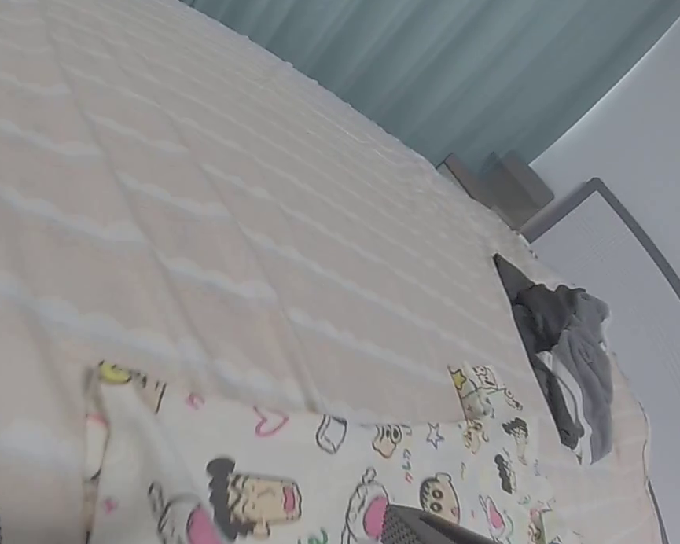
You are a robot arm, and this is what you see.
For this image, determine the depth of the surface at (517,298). From the viewpoint of this photo, the surface at (517,298) is 95.5 centimeters away.
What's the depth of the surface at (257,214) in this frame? The depth of the surface at (257,214) is 39.9 centimeters.
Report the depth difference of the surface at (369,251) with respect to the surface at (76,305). Subtracting the depth of the surface at (76,305) from that of the surface at (369,251) gives 34.8 centimeters.
